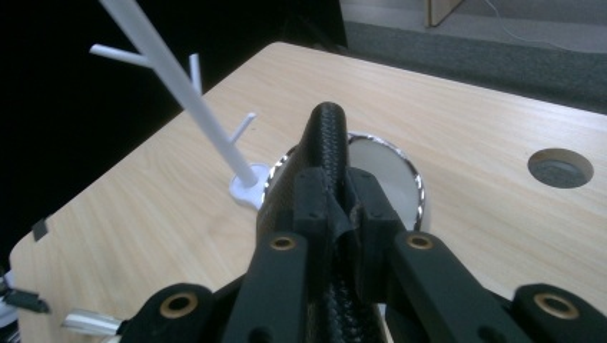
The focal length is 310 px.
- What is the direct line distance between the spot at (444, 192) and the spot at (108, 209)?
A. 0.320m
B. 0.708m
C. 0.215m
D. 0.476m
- D. 0.476m
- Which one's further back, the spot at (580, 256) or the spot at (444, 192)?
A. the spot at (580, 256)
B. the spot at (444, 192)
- B. the spot at (444, 192)
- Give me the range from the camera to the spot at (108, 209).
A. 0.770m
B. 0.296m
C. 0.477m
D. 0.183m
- C. 0.477m
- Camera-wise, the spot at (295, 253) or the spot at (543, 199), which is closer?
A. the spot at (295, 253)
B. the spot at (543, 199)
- A. the spot at (295, 253)
